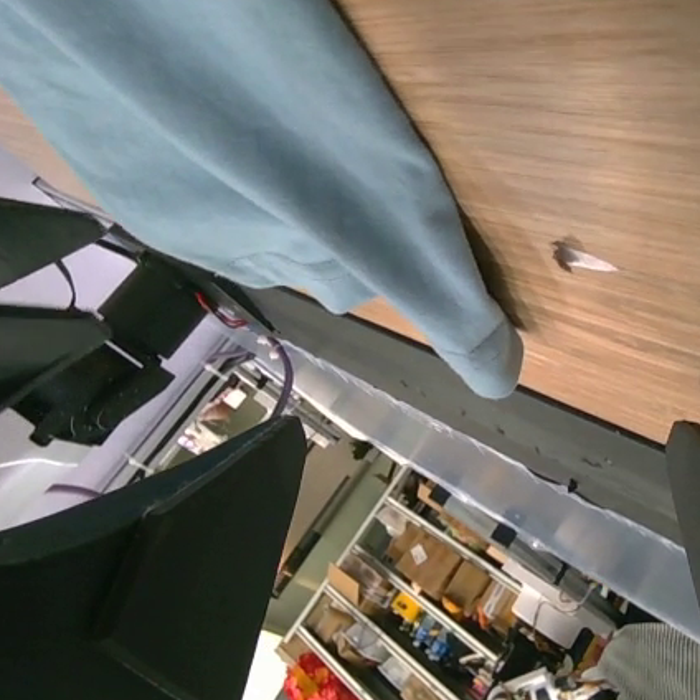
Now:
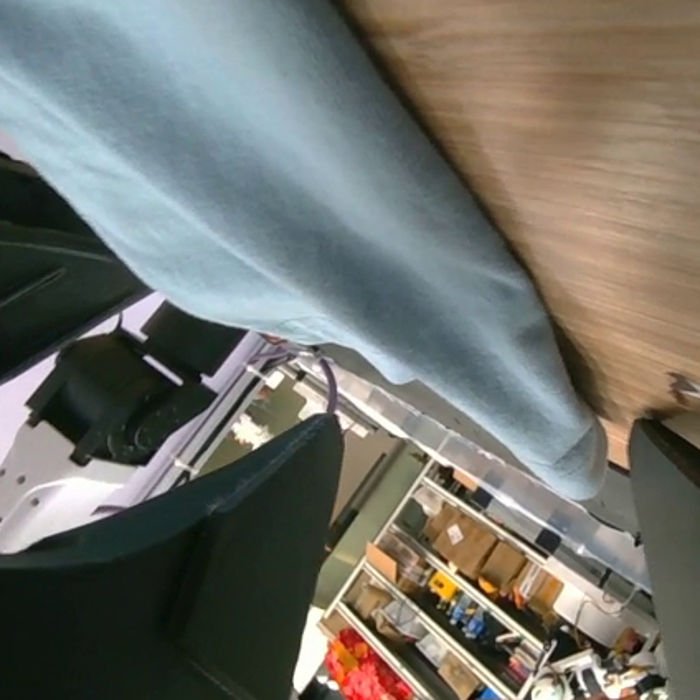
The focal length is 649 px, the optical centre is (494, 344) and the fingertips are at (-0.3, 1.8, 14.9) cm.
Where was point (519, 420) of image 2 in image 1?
[435, 307]
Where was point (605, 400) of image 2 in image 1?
[516, 302]
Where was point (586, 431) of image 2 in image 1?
[497, 324]
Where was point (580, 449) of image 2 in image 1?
[492, 342]
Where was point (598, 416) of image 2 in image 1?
[513, 324]
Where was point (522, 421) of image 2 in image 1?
[437, 308]
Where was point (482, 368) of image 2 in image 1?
[402, 258]
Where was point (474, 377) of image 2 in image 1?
[395, 265]
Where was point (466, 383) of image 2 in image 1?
[387, 271]
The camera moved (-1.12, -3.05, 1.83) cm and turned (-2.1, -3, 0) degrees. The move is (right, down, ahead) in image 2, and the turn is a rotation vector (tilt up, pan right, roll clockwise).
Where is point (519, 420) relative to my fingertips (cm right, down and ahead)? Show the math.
Same point in image 1: (435, 307)
Lens distortion: small
Corrected for the turn = (435, 307) rotated by (2.1, 3, 0) degrees = (469, 283)
Parallax in y = 283 − 420 = -137 px
Pixels from centre = 283 − 344 = -61 px
Depth = (focal length × move down − pixels from centre × move ahead) ÷ parallax = (649 × (-3.05) − (-61) × 1.83) ÷ (-137) = (-1979.45 − (-111.63)) ÷ (-137) = -1867.82 ÷ (-137) = 13.6 cm
Right of the camera = (x − centre x) × depth ÷ focal length = (519 − 494) × 13.6 ÷ 649 = 0.5 cm
Down from the camera = (y − centre y) × depth ÷ focal length = (420 − 344) × 13.6 ÷ 649 = 1.6 cm
Offset = (right, down, depth) − fingertips = (0.5, 1.6, 13.6) − (-0.3, 1.8, 14.9) = (0.8, -0.2, -1.3) cm
If I closed now, would that point be between the fingertips? maybe
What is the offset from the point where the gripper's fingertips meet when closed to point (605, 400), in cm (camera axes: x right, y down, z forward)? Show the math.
Same point in image 1: (516, 302)
Lens distortion: small
Corrected for the turn = (516, 302) rotated by (2.1, 3, 0) degrees = (550, 278)
Parallax in y = 278 − 400 = -122 px
Pixels from centre = 278 − 344 = -66 px
Depth = (focal length × move down − pixels from centre × move ahead) ÷ parallax = (649 × (-3.05) − (-66) × 1.83) ÷ (-122) = (-1979.45 − (-120.78)) ÷ (-122) = -1858.67 ÷ (-122) = 15.2 cm
Right of the camera = (x − centre x) × depth ÷ focal length = (605 − 494) × 15.2 ÷ 649 = 2.6 cm
Down from the camera = (y − centre y) × depth ÷ focal length = (400 − 344) × 15.2 ÷ 649 = 1.3 cm
Offset = (right, down, depth) − fingertips = (2.6, 1.3, 15.2) − (-0.3, 1.8, 14.9) = (2.9, -0.5, 0.3) cm
If I closed now, would that point be between the fingertips? maybe
